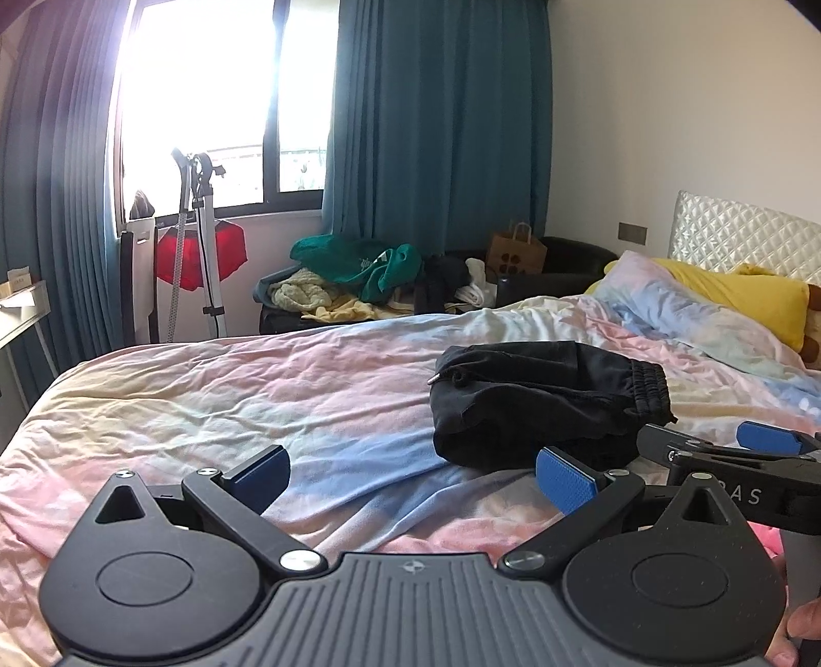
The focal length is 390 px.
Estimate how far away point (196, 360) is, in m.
0.692
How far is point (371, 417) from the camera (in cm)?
59.8
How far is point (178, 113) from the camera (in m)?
1.436
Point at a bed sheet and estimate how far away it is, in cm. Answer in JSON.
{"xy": [340, 397], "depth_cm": 64.7}
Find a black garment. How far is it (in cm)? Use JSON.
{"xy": [443, 274], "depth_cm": 163.2}
